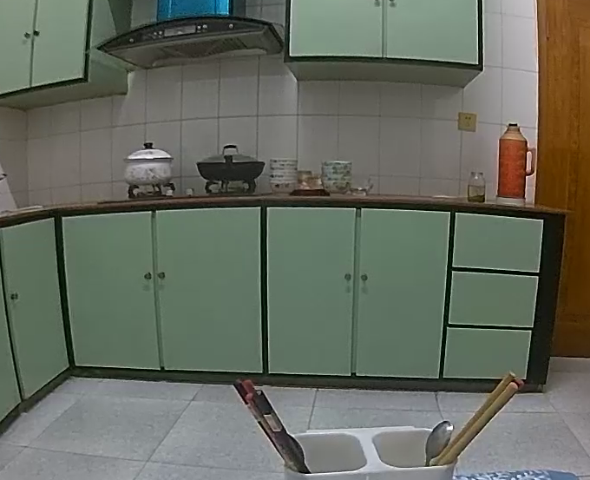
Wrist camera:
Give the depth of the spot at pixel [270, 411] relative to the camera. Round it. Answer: around 0.4 m
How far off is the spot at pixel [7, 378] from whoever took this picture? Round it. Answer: around 1.8 m
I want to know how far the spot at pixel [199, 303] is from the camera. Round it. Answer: around 2.2 m
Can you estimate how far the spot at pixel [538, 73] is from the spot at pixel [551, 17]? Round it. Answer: around 0.3 m
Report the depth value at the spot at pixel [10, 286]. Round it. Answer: around 1.9 m
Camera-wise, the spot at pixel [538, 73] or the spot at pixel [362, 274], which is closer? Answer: the spot at pixel [362, 274]
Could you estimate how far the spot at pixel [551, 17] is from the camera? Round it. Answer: around 2.3 m
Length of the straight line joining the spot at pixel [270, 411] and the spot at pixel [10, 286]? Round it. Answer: around 1.8 m
